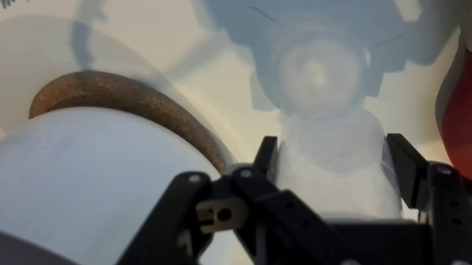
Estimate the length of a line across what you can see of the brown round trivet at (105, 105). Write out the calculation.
Actual span ≈ 13.7 cm
Edges: (43, 87), (210, 135)
Span in the image = √((210 − 43)² + (135 − 87)²) = 174 px
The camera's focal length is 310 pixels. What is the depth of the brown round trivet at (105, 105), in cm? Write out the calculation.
Distance from the camera = focal length × actual span ÷ span in the image = 310 × 13.7 ÷ 174 = 24.4 cm
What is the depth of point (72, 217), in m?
0.15
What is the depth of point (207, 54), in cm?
21.0
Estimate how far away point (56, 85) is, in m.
0.24
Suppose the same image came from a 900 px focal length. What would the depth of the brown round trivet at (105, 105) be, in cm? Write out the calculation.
Distance from the camera = focal length × actual span ÷ span in the image = 900 × 13.7 ÷ 174 = 70.9 cm
